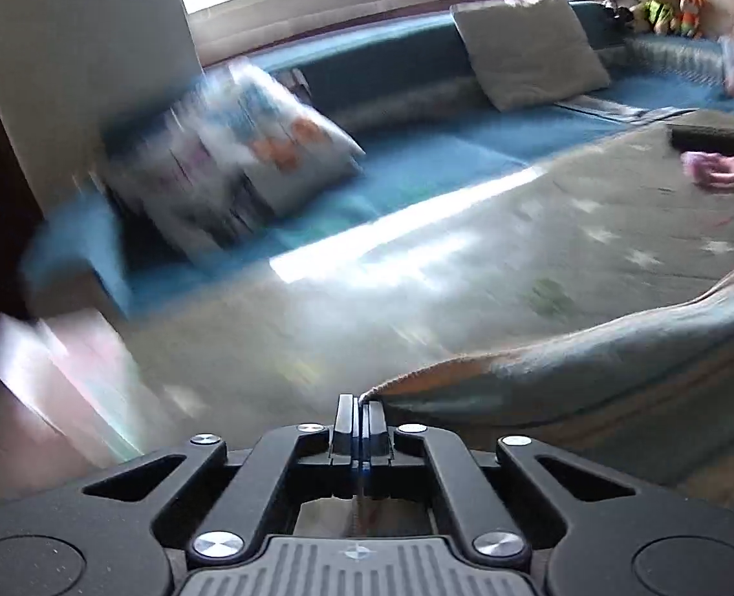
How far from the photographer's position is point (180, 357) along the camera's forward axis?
0.927 ft

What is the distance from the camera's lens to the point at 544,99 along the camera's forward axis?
5.431 ft

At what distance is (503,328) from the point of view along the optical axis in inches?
11.14

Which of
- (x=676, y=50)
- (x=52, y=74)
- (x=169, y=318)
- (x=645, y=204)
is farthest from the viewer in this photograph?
(x=676, y=50)

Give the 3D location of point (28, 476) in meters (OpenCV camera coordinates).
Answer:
(-0.189, 0.101, 0.206)

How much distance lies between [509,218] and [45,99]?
1.464 m

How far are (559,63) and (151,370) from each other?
1929mm

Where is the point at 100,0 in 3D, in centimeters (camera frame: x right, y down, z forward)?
(-80.3, -89.4, 108.1)

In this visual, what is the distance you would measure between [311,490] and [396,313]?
0.206 metres

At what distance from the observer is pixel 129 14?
1141 millimetres

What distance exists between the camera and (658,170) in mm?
447

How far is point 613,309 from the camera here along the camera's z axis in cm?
28.7

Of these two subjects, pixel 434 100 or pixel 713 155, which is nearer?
pixel 713 155

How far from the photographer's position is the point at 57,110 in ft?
3.908

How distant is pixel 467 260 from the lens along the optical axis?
340 millimetres

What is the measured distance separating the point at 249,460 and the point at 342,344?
193mm

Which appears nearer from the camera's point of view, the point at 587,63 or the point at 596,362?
the point at 596,362

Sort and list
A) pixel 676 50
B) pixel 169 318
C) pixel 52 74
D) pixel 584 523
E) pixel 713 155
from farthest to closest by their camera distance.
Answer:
pixel 676 50, pixel 52 74, pixel 713 155, pixel 169 318, pixel 584 523

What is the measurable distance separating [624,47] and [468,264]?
7.291 feet

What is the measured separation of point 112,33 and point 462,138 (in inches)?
44.86

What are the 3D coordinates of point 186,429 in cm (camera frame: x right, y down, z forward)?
(-9.6, 7.1, 23.9)

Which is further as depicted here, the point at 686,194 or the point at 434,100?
the point at 434,100

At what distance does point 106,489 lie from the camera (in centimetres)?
7.4
